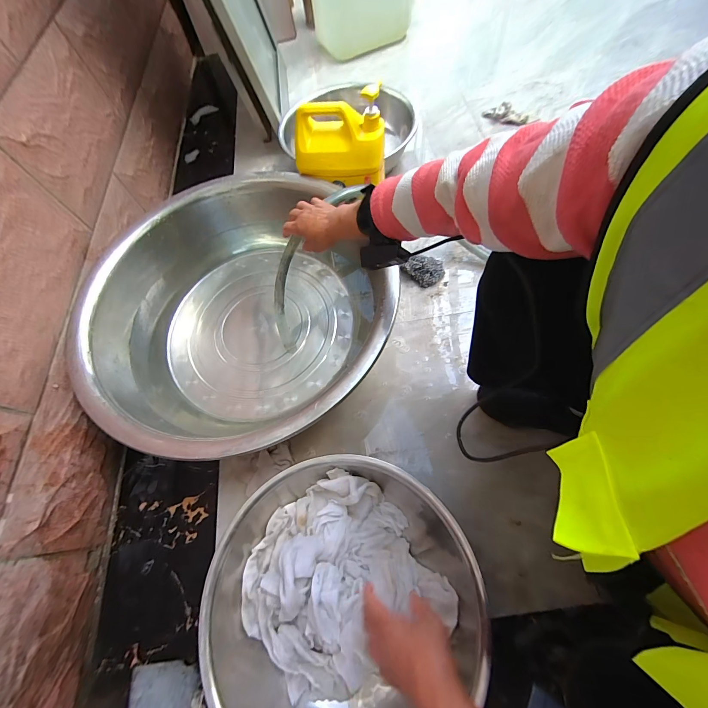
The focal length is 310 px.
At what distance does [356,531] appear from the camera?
532 mm

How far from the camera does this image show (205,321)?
749 mm

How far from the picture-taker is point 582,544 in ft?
0.69

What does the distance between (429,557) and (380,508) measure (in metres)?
0.11

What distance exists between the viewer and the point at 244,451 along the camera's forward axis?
45.0cm

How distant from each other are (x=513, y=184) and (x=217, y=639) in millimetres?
761

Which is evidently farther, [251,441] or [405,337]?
[405,337]

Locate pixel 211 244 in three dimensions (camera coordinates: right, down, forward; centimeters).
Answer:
(-34.3, -26.4, 75.2)

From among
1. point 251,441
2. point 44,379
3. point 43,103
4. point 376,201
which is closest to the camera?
point 376,201

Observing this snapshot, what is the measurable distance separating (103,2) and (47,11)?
0.31 meters

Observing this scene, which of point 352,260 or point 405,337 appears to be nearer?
point 405,337

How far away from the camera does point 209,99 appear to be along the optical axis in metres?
1.31

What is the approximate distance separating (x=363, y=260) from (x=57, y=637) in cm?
74.1

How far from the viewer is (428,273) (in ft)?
2.49

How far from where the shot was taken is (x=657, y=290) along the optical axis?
16.7 cm

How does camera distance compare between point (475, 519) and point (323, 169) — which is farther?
point (323, 169)

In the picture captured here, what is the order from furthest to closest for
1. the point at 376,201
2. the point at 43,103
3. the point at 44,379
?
1. the point at 43,103
2. the point at 44,379
3. the point at 376,201

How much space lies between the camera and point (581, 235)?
21.3 cm

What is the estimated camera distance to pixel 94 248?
68.2 centimetres

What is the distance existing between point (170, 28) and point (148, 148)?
0.73m

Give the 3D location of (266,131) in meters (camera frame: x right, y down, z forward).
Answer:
(-0.303, -0.768, 1.079)

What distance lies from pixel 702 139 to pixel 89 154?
1016mm

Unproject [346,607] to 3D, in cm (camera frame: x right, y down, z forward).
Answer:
(-1.2, 36.9, 45.6)
